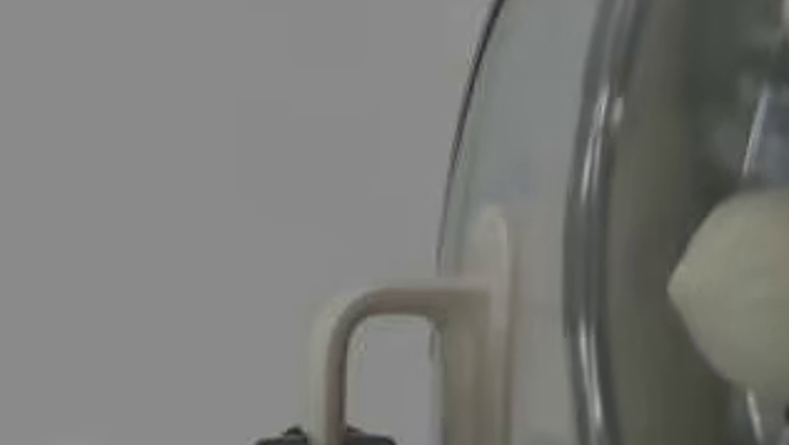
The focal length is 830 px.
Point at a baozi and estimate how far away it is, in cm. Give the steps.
Position in the image: (775, 293)
Edges: (772, 188), (772, 401)
Apparent size = 401 - 188 = 213 px
Physical size ~ 7.1 cm
Distance from the camera = focal length * physical size / apparent size = 830 * 7.1 / 213 = 27.7 cm
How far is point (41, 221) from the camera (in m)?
0.554
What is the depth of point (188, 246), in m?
0.558
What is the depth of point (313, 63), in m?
0.551
